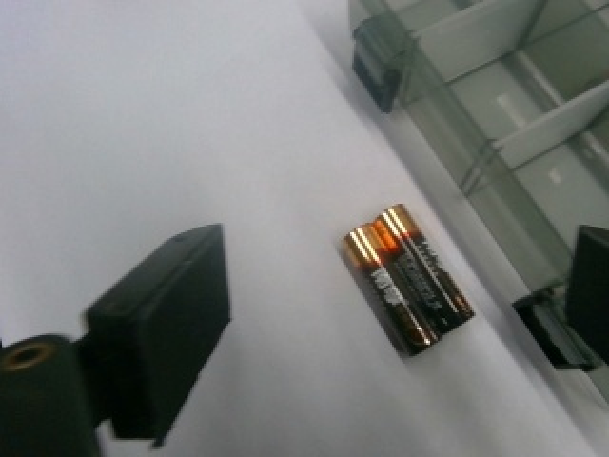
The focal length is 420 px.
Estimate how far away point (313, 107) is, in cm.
18.2
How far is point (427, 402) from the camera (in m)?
0.15
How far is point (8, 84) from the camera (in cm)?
18.6
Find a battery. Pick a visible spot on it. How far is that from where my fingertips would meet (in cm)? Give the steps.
Where the fingertips would meet: pixel (389, 252), depth ≈ 11.2 cm
Battery: pixel (368, 254), depth ≈ 15.1 cm
Ahead = object depth - fingertip depth = 15.1 - 11.2 = 3.9 cm
Right of the fingertips ≈ -0.5 cm
Down from the fingertips ≈ 0.3 cm
Total distance = √(ahead² + right² + down²) = √(3.9² + (-0.5)² + 0.3²) = 3.9 cm
